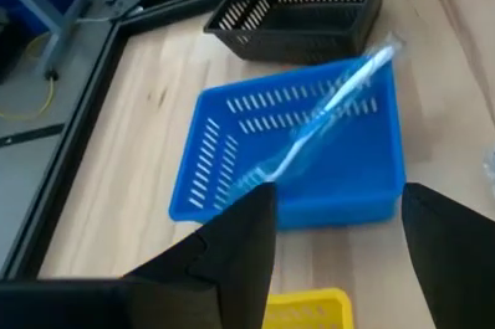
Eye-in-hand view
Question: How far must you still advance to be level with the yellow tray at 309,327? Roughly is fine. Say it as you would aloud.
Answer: eighty-one millimetres

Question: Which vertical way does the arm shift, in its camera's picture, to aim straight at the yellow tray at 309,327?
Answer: down

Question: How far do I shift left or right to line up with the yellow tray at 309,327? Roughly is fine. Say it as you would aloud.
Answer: left: eight millimetres

